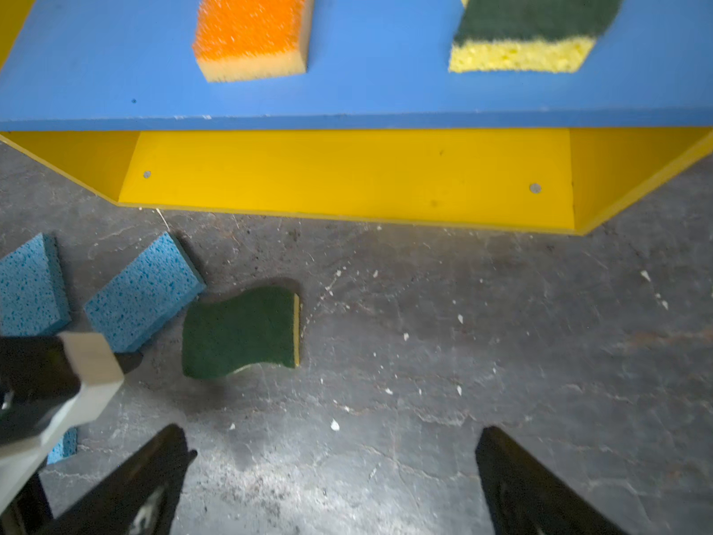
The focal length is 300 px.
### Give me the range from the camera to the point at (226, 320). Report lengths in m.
0.275

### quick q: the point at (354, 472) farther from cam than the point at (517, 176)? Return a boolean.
false

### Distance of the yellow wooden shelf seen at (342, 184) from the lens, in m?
0.312

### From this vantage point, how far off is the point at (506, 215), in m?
0.285

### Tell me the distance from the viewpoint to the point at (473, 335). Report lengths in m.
0.272

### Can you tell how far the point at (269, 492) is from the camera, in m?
0.256

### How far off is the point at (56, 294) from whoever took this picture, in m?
0.320

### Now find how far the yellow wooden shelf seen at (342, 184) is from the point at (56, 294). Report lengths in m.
0.346

